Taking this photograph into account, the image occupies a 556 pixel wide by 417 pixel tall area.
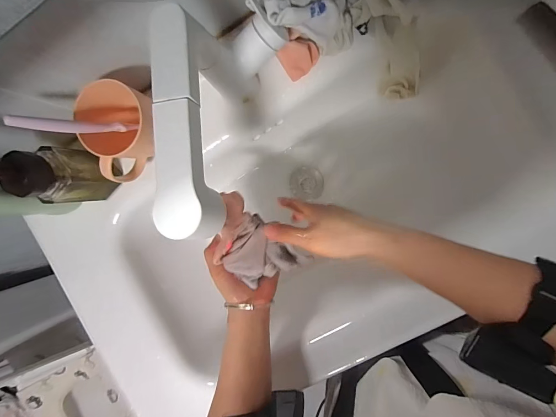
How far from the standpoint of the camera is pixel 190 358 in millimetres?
496

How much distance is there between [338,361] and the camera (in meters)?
0.420

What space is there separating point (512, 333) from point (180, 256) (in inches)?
17.10

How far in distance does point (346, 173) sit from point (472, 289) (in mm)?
300

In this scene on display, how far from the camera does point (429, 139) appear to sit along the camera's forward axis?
46.9 cm

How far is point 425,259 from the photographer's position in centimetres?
28.2

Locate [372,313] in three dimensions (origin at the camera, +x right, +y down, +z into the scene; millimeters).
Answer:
(131, 144, 426)

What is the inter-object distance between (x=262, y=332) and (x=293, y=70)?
0.323m

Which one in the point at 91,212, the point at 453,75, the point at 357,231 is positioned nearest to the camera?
the point at 357,231

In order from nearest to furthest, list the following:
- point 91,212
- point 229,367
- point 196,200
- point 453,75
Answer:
point 196,200 → point 229,367 → point 453,75 → point 91,212

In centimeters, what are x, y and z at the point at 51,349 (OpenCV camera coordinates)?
(-84.7, 52.9, 121.8)

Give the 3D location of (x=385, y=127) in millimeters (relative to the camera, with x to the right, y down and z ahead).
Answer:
(174, -131, 496)

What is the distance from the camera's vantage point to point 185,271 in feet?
1.670

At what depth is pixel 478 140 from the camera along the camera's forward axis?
42.4 centimetres

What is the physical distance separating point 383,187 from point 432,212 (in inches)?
3.31

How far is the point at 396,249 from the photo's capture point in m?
0.290

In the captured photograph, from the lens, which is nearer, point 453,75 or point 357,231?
point 357,231

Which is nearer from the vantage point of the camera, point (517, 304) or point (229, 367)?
point (517, 304)

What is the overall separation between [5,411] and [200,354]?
132.5 cm

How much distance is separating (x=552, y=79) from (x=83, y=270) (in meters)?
0.662

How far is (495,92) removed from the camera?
394mm

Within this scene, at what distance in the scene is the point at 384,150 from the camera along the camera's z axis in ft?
1.655

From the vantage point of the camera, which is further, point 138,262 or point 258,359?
point 138,262
